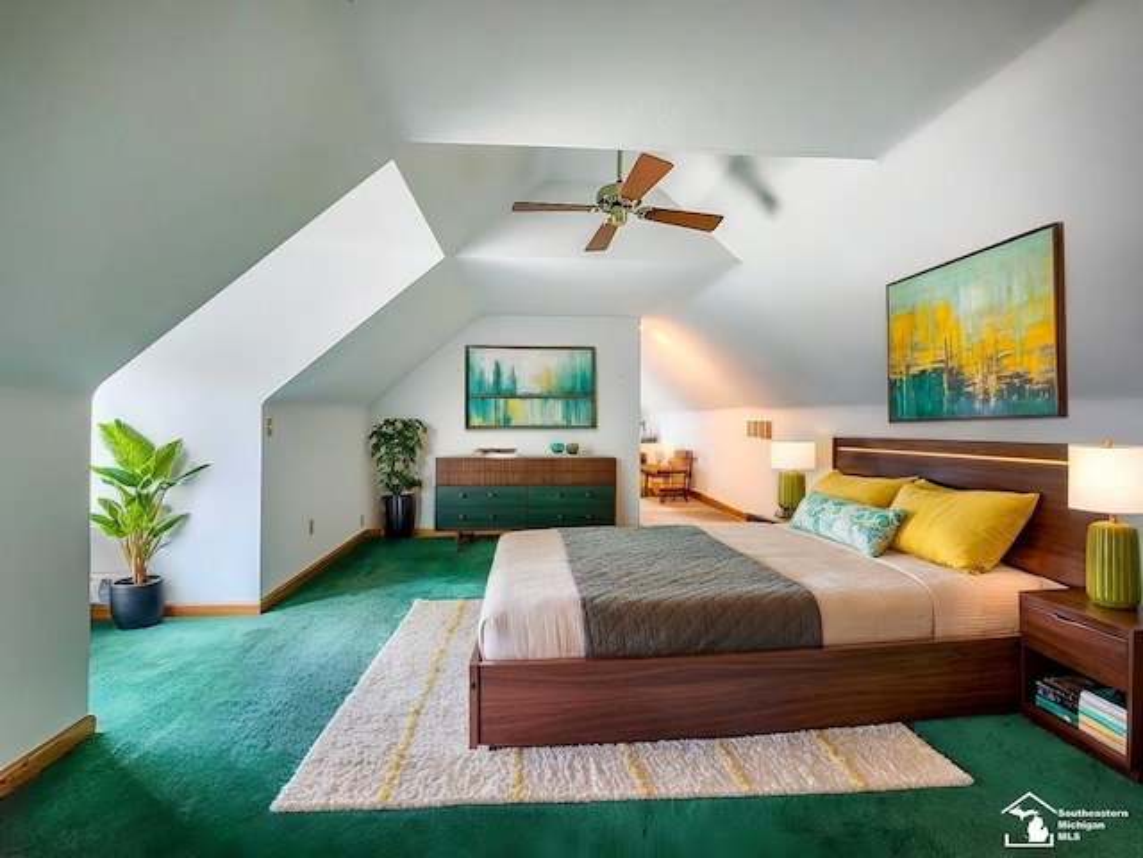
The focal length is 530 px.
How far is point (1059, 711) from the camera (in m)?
2.084
